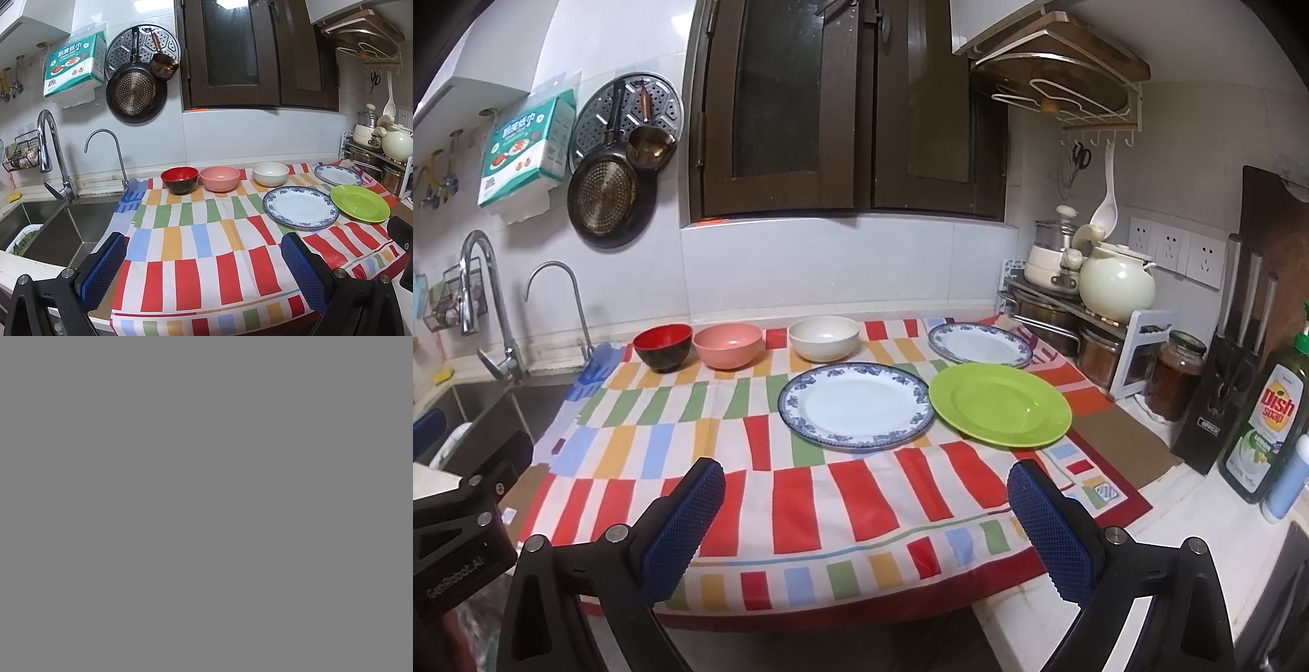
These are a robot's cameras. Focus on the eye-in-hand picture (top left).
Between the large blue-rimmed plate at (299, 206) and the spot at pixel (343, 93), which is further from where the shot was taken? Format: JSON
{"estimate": "spot at pixel (343, 93)"}
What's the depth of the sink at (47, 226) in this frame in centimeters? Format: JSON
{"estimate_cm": 44.9}
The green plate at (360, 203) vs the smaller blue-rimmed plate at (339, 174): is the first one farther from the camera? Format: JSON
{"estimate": false}
